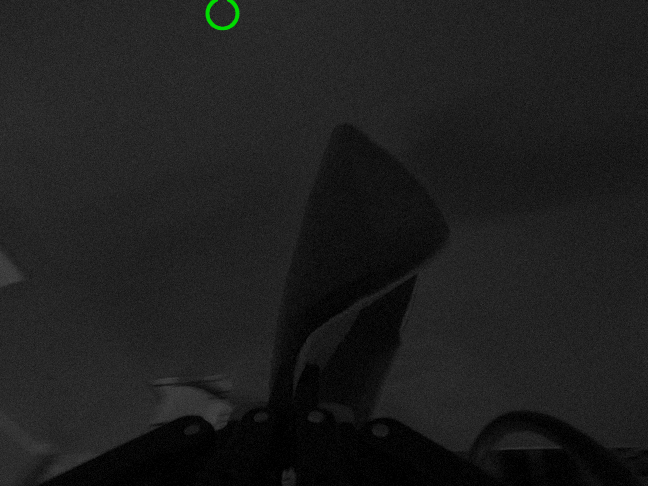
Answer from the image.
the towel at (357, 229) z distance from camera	21.5 centimeters
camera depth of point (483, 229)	54.4 centimeters
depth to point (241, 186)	58.8 centimeters
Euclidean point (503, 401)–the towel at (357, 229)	64.1 centimeters
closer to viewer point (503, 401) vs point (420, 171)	point (420, 171)
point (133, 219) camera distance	66.4 centimeters
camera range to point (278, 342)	16.4 centimeters
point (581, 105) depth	44.4 centimeters
